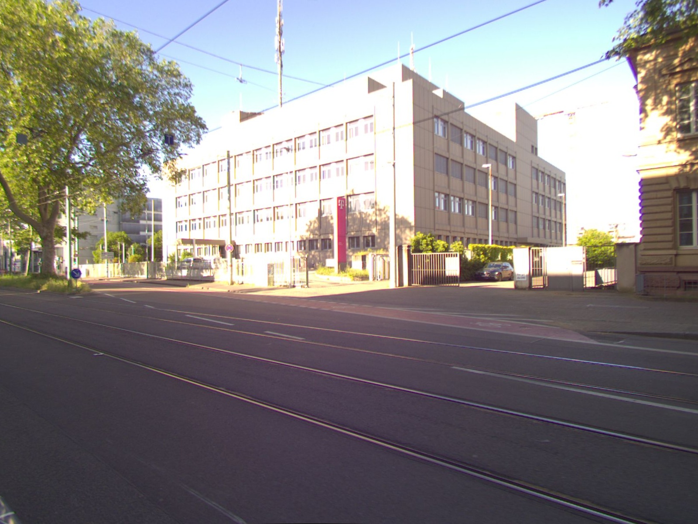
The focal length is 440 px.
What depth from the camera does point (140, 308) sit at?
16.1 m

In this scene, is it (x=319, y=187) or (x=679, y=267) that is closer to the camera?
(x=679, y=267)

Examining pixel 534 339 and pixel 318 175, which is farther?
pixel 318 175

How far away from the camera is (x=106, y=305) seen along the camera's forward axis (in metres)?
17.1

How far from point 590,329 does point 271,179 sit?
58.8 metres

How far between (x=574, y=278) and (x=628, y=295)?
2894 millimetres

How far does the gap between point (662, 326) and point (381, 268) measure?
23587mm

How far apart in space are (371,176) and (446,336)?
46408 millimetres

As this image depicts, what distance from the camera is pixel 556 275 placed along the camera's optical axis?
2129 centimetres

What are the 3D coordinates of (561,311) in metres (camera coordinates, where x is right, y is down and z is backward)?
(6.56, 1.49, -14.10)

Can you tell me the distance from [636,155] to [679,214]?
10.2ft

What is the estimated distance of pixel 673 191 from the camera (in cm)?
1836

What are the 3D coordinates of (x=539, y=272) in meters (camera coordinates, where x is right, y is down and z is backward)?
(10.08, 0.54, -24.06)

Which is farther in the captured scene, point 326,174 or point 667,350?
point 326,174

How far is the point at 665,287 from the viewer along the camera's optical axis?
728 inches

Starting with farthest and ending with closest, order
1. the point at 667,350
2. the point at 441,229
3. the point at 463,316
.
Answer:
the point at 441,229, the point at 463,316, the point at 667,350

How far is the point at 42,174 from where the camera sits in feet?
89.1

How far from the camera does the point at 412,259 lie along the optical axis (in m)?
26.8

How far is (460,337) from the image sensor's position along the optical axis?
30.0 feet

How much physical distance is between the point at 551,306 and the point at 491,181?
59.0 m

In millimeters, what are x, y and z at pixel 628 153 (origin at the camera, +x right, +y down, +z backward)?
(12078, -4597, -19927)

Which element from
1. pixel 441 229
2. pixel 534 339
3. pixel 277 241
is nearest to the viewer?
pixel 534 339

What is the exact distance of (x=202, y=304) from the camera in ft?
58.4
